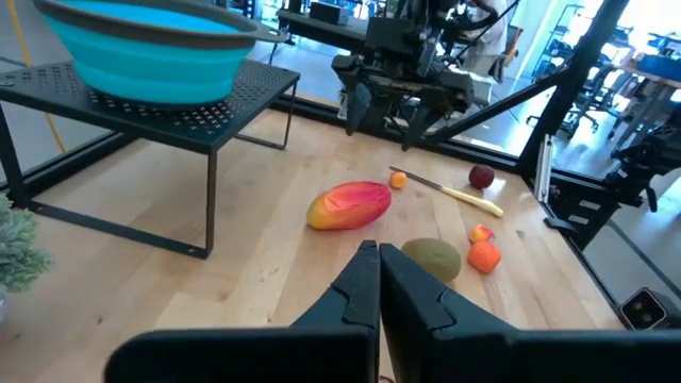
Along the camera's viewing axis, the spot at pixel (405, 249) is 40.8 cm out.
Along the camera's viewing axis, the spot at pixel (414, 325) is 6.7 cm out.
The Euclidean distance from the spot at pixel (104, 314) to the spot at pixel (405, 249) measures 30.2 cm.
The camera depth at the spot at pixel (351, 112) is 44.8 cm.
The spot at pixel (641, 112) appears at a camera distance of 371.7 cm.
The spot at pixel (529, 22) has a depth from the camera of 417.3 cm.
